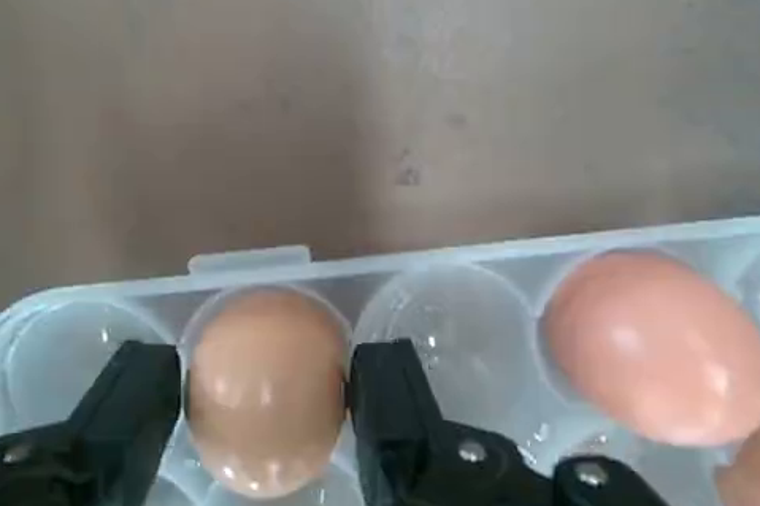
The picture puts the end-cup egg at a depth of 5 inches.
